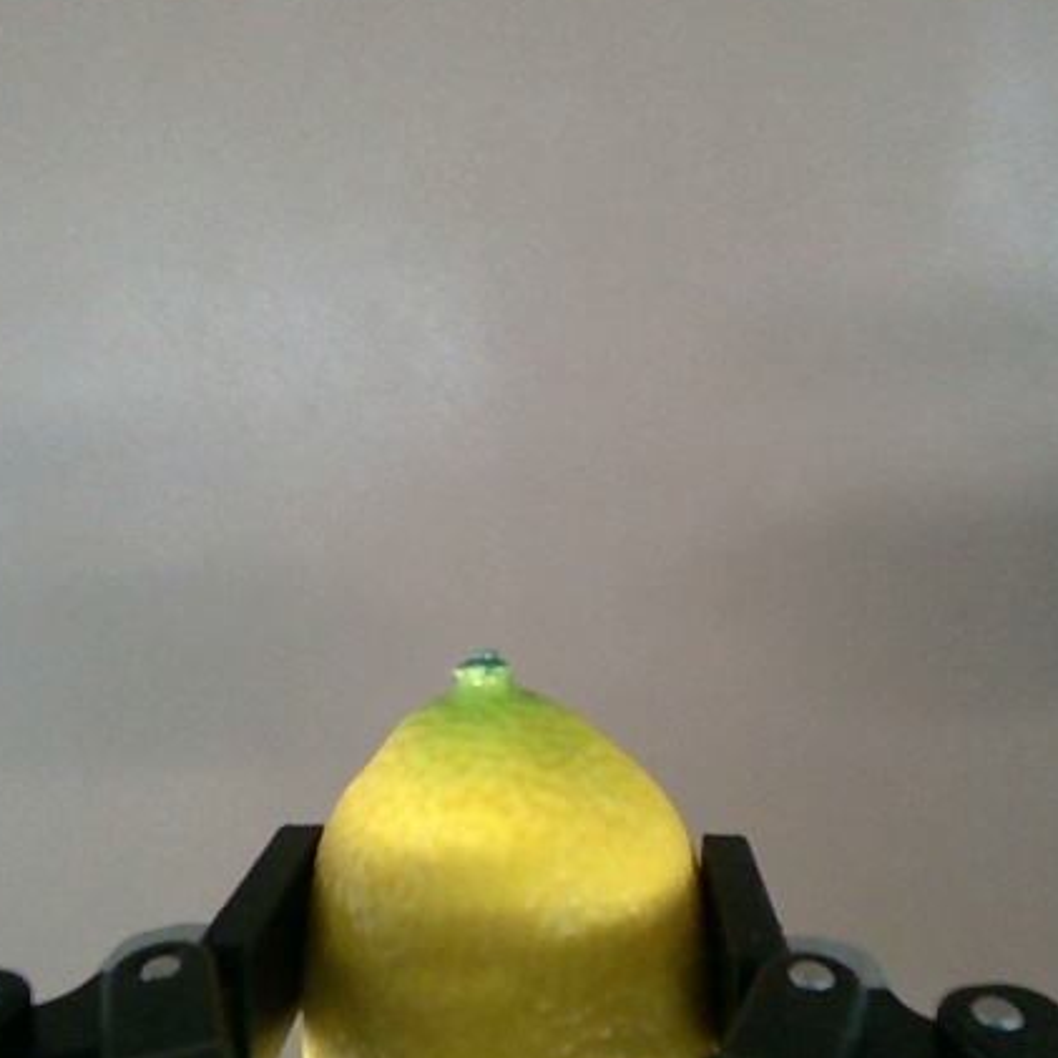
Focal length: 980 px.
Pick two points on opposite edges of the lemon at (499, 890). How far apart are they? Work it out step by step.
Physical span: about 5.5 cm
Endpoints: (315, 890), (697, 890)
Span in pixels = 697 - 315 = 382 px
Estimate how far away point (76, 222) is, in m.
0.387
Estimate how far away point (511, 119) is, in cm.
36.5
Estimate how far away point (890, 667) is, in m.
0.394
